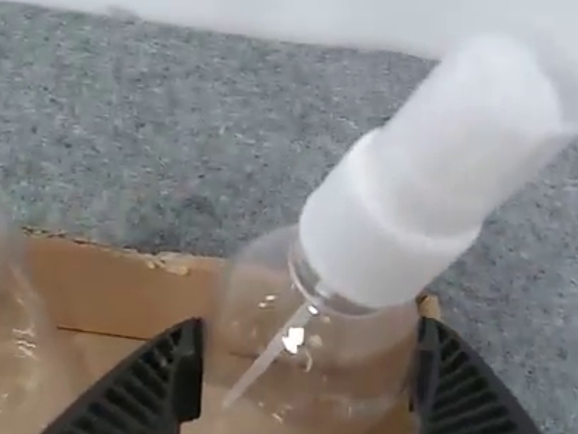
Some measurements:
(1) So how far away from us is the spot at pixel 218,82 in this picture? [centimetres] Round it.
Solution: 30
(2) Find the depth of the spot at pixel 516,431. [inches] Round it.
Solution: 4
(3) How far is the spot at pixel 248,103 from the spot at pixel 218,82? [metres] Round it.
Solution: 0.02
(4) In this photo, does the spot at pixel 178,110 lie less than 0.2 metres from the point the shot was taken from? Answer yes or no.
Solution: no
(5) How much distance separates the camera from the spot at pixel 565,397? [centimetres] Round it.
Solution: 23
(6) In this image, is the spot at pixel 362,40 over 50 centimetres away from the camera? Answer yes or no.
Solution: no
